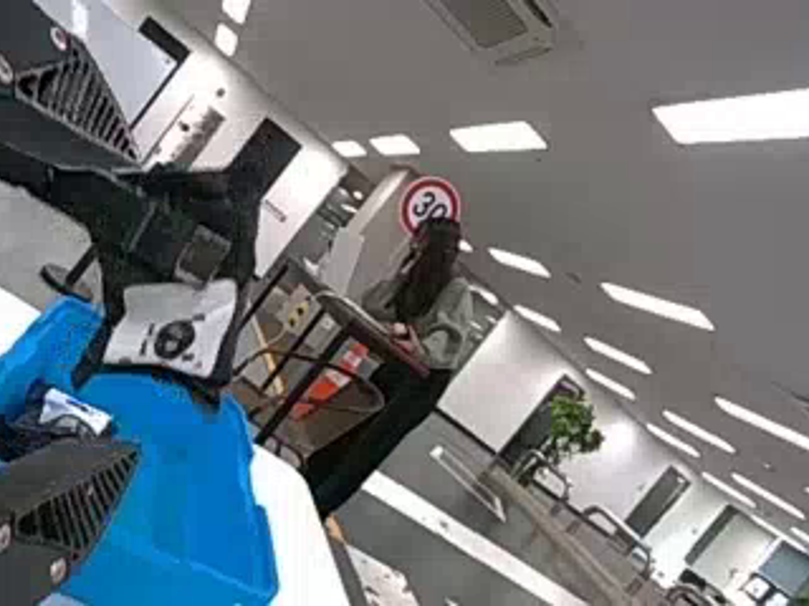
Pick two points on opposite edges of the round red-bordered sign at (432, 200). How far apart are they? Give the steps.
True size ≈ 38.7 cm
Endpoints: (400, 211), (455, 193)
Size in the image = √((455 - 400)² + (211 - 193)²) = 58 px
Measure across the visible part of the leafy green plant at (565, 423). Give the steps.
True size ≈ 70.6 cm
Endpoints: (556, 395), (576, 452)
Size in the image = √((576 - 556)² + (452 - 395)²) = 60 px
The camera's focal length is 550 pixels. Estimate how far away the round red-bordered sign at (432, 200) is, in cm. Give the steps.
Depth = focal length · true size / size in the image = 550 · 38.7 / 58 = 367.0 cm
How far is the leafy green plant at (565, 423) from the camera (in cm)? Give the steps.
Depth = focal length · true size / size in the image = 550 · 70.6 / 60 = 647.2 cm
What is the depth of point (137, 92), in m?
6.511
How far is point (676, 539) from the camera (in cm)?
597.9
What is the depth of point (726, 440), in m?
6.130
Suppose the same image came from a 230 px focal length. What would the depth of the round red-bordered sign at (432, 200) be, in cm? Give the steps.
Depth = focal length · true size / size in the image = 230 · 38.7 / 58 = 153.5 cm
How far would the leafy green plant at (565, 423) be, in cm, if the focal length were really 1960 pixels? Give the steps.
Depth = focal length · true size / size in the image = 1960 · 70.6 / 60 = 2306.3 cm
